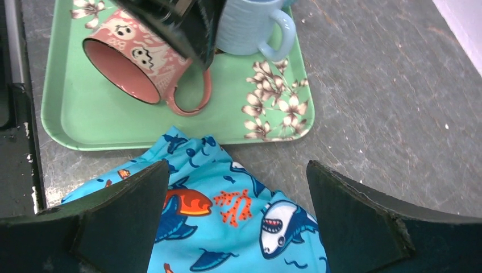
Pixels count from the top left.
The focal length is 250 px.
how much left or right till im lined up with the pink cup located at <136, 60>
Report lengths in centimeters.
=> I'd say 8.8 centimeters to the left.
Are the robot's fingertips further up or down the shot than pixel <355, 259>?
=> The robot's fingertips are further up in the shot.
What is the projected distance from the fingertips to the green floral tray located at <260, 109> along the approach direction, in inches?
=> Roughly 5.8 inches.
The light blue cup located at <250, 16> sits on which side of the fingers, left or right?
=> Right, as far as I can tell.
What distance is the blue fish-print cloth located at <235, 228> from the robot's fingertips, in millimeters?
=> Something like 118 millimeters.
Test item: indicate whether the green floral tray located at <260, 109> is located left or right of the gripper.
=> Pretty sure it's right.
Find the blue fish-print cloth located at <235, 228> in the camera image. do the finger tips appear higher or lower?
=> In the camera image, the finger tips appear higher than the blue fish-print cloth located at <235, 228>.
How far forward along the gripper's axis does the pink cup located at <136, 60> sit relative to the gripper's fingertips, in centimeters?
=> The pink cup located at <136, 60> is 10.3 centimeters ahead.
